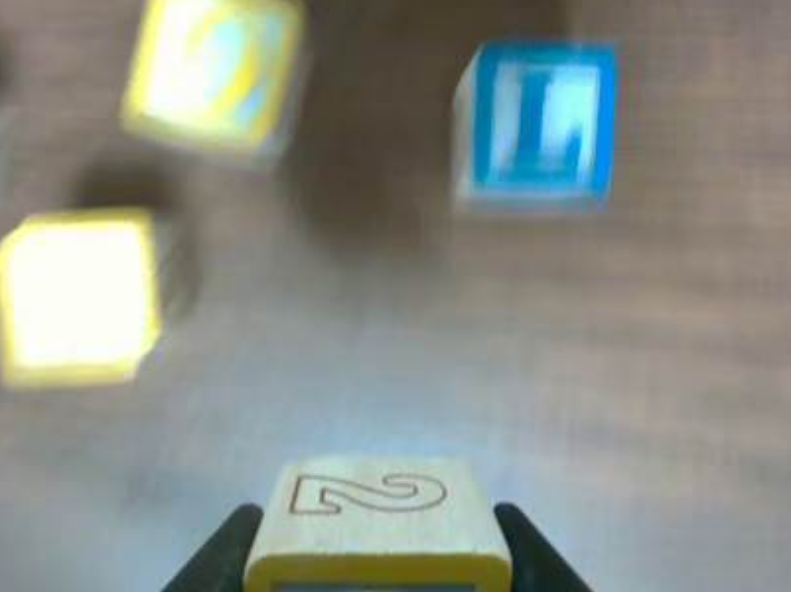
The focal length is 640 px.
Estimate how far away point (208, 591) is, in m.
0.07
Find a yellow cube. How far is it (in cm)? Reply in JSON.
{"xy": [73, 295], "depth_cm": 14.0}
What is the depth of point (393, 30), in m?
0.16
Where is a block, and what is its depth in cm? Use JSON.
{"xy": [375, 581], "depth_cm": 7.2}
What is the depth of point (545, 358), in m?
0.17
